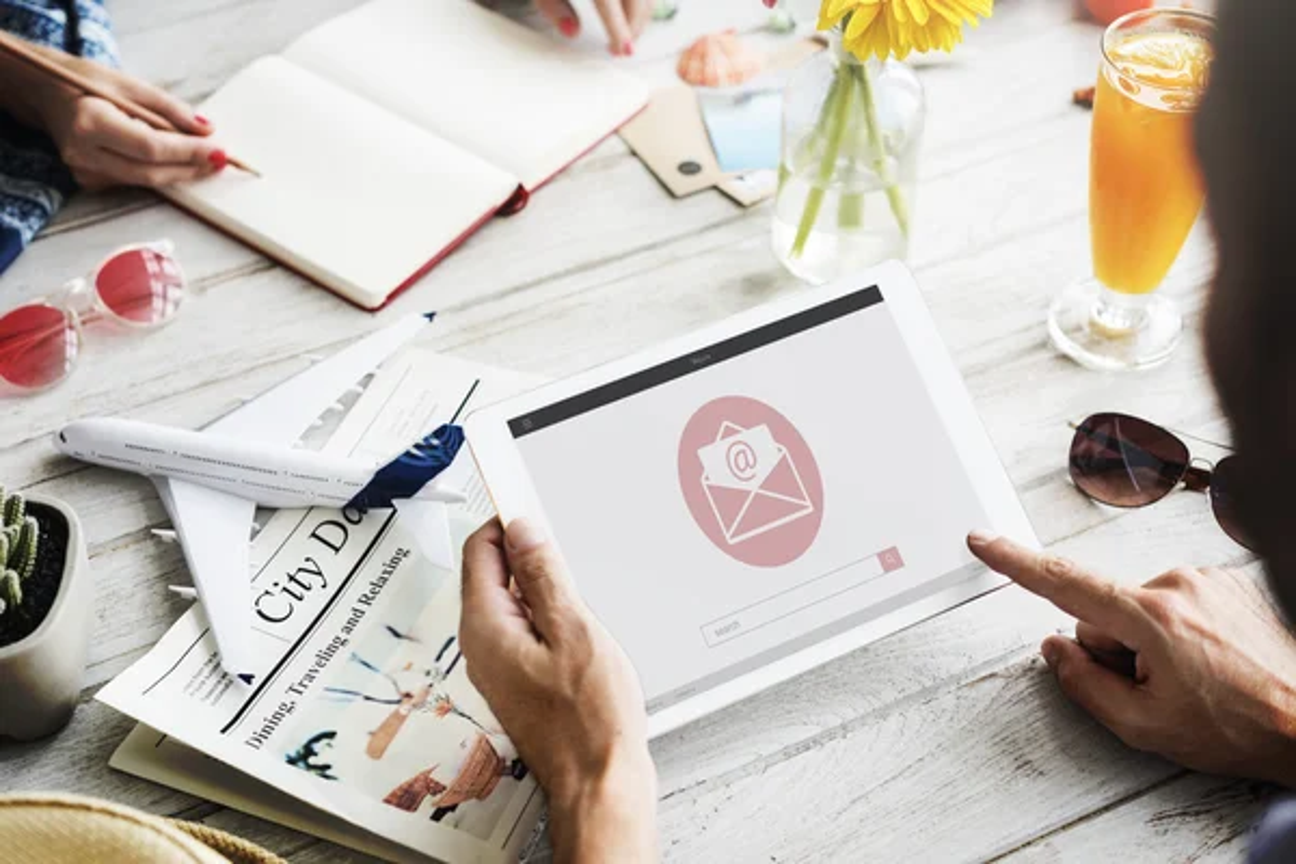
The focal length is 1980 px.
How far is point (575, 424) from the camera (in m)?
1.042
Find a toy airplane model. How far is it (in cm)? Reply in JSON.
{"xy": [271, 478], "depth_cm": 109.9}
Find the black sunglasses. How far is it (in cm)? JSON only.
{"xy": [1150, 467], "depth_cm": 112.4}
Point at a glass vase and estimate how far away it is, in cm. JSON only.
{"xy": [847, 165], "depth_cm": 117.9}
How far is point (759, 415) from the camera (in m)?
1.060
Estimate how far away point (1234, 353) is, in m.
0.749
